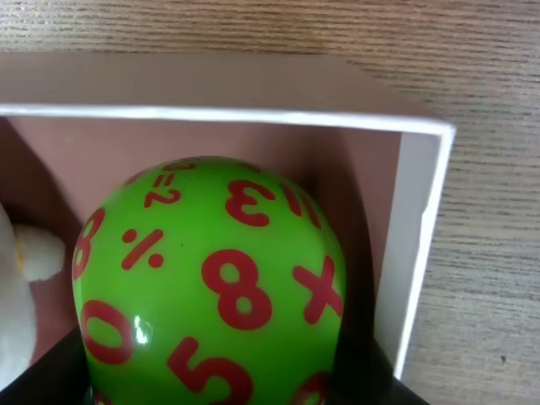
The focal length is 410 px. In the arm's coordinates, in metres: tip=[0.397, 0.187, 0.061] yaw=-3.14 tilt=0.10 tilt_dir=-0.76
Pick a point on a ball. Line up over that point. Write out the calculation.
Ball: at (210, 271)
Spot straight below the gripper: (230, 204)
Offset right in the image ~ 0.001 m
Offset up in the image ~ 0.029 m (measured parallel to the ground, though from here the point appears below the landing spot)
Image right, in the arm's axes = (cos(yaw), sin(yaw)) = (cos(-3.14), sin(-3.14)) = (-1.000, -0.002)
Image up, in the arm's axes = (-sin(yaw), cos(yaw)) = (0.002, -1.000)
Move = offset right * image right + offset up * image up = 0.001 * (-1.000, -0.002) + 0.029 * (0.002, -1.000) = (-0.001, -0.029) m
New position = tip + move = (0.397, 0.187) + (-0.001, -0.029) = (0.396, 0.158) m
Length of the move = sqrt((-0.001)**2 + (-0.029)**2) = 0.029 m
Lined up to begin with (within 0.02 m)? 0.029 >= 0.02, so no
